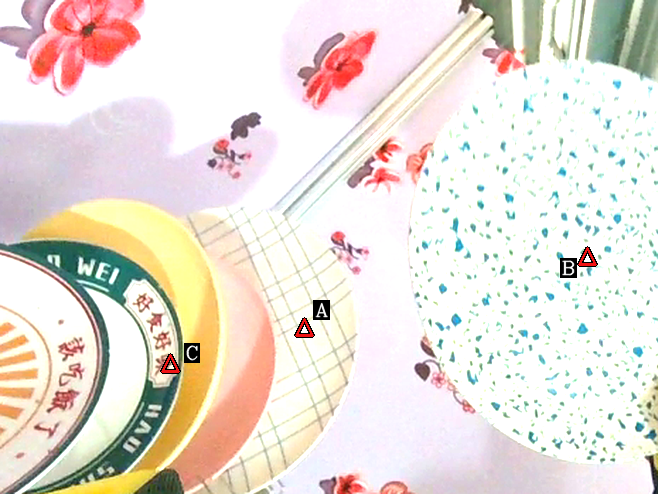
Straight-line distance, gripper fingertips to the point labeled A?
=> 36.9 cm
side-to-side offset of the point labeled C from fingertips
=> left by 15.3 cm
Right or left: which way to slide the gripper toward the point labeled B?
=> right
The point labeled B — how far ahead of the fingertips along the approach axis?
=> 25.0 cm
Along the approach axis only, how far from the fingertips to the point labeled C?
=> 20.5 cm
